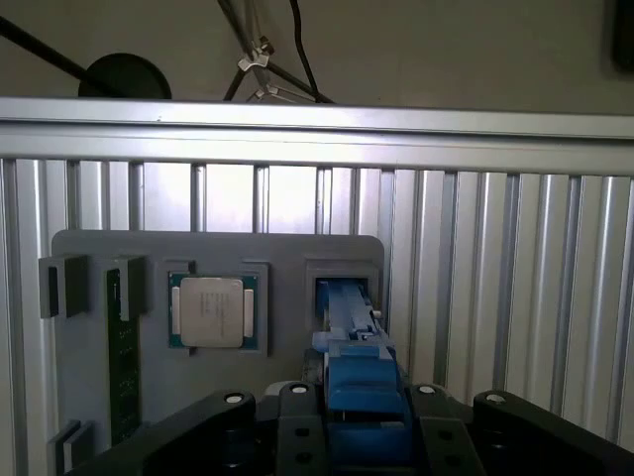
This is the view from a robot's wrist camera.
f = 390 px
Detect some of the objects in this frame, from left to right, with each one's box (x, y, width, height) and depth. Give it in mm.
green RAM module: [106, 270, 35, 176], 227 mm
metal tripod stand: [218, 0, 116, 103], 673 mm

